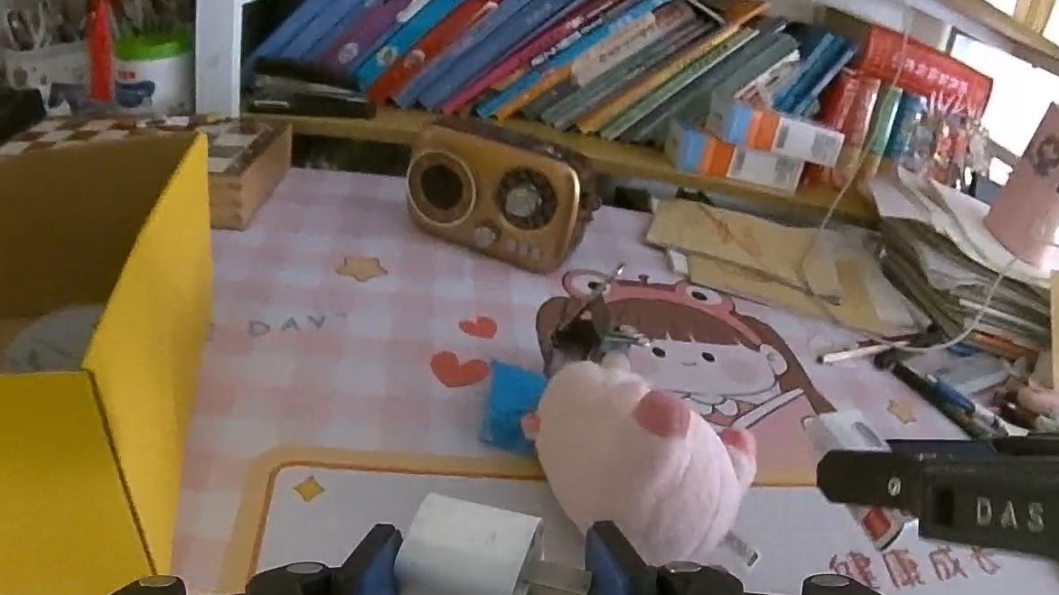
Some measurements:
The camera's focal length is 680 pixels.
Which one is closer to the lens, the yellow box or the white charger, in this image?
the white charger
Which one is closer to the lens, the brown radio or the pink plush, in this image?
the pink plush
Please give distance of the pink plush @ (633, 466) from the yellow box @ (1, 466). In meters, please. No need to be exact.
around 0.22 m
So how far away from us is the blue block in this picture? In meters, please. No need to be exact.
around 0.33 m
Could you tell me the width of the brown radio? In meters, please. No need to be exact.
around 0.09 m
